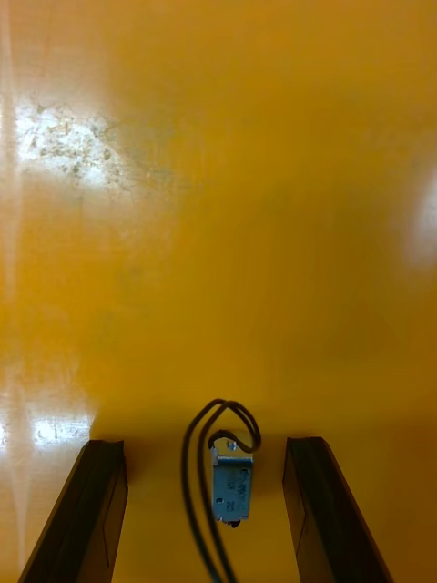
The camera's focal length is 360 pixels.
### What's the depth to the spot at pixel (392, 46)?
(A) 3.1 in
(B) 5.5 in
A

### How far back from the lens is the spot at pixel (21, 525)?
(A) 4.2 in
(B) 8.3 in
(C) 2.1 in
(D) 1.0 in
A

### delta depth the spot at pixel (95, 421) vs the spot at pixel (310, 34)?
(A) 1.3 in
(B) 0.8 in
B

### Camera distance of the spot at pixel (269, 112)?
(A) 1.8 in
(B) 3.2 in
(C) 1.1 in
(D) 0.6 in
B

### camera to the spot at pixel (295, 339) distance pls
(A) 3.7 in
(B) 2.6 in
A

